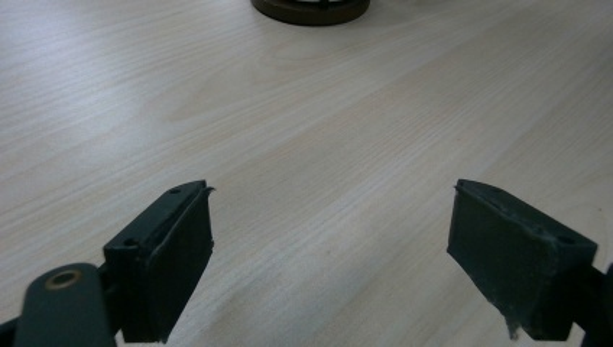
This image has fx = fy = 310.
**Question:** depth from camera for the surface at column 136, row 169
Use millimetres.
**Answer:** Maybe 154 mm.

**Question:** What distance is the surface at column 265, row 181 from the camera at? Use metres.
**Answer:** About 0.155 m from the camera.

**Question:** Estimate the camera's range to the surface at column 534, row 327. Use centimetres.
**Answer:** Somewhere near 6.7 cm.

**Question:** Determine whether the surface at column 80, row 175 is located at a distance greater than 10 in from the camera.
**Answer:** no

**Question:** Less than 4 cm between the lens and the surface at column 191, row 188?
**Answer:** no

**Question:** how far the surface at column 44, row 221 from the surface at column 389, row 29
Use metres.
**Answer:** Just about 0.258 m.

